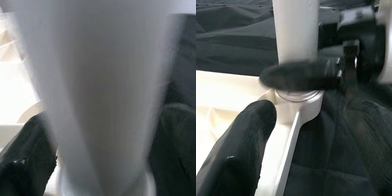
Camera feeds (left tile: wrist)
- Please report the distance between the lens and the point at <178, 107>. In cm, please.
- 7.8 centimetres
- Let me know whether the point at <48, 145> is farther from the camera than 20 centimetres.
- nope
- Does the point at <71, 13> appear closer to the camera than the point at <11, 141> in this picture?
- yep
